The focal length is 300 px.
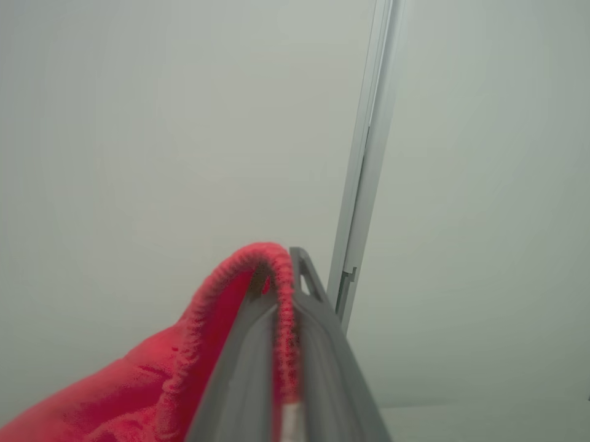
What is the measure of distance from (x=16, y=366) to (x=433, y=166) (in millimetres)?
912

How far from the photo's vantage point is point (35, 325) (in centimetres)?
51.0

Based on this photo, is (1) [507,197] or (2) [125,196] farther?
(1) [507,197]

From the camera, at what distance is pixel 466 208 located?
698 millimetres

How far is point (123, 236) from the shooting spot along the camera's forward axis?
1.727 ft

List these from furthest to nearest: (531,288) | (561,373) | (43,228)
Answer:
(561,373), (531,288), (43,228)

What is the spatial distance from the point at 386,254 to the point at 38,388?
0.746 m

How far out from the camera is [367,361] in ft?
2.321

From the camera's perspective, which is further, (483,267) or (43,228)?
(483,267)

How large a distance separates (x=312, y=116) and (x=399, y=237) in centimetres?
32.0

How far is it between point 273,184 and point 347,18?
1.084ft

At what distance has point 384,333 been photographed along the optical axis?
0.705 m

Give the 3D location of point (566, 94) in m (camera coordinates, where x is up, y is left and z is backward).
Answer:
(0.297, -0.634, -0.698)

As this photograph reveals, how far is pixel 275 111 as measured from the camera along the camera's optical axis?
1.842 ft

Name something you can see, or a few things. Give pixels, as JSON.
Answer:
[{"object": "hem", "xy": [271, 263]}]

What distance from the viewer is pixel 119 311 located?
0.544 meters

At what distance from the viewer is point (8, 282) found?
48.9cm

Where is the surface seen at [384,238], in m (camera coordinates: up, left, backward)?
(-0.039, -0.196, -0.665)
